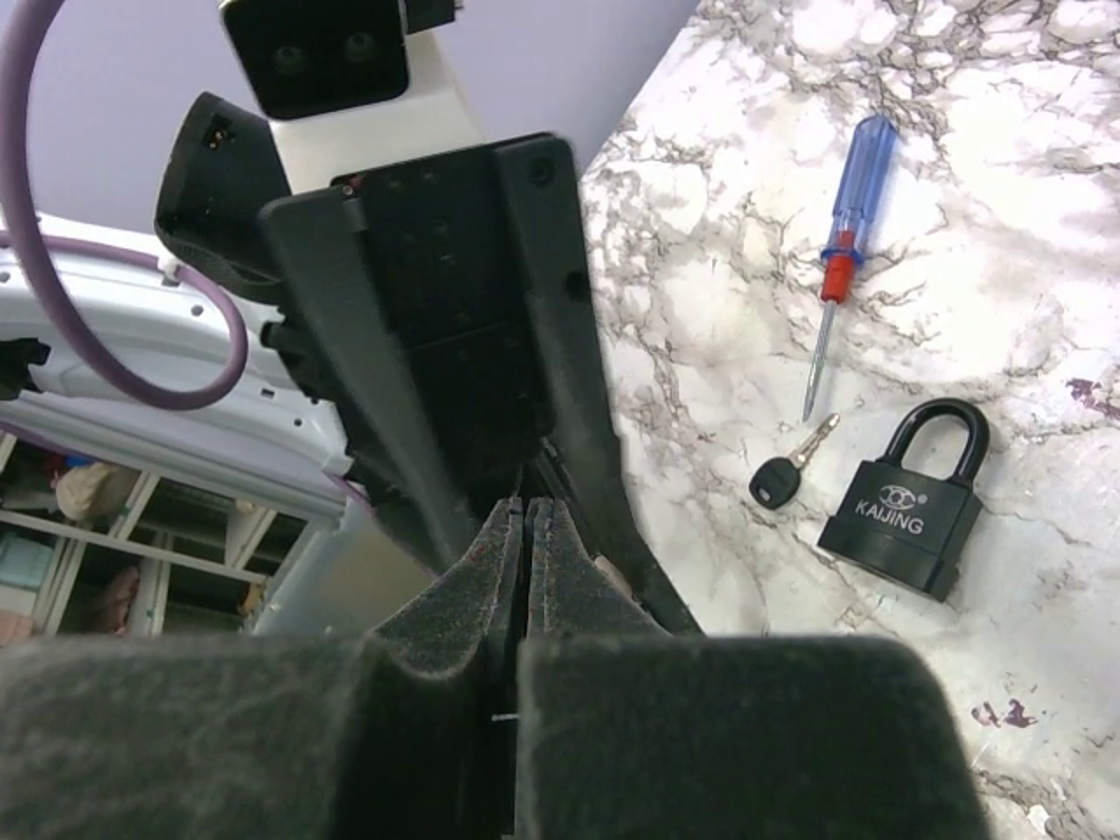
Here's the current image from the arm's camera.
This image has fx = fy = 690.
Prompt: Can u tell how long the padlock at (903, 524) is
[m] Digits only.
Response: 0.087

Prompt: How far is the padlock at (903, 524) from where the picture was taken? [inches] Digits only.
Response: 11.6

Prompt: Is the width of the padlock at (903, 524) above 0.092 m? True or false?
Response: False

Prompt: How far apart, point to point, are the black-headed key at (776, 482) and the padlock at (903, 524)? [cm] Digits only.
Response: 8.9

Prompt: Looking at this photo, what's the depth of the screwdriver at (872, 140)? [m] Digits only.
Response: 0.398

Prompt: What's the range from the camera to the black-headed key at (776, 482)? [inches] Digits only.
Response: 14.8

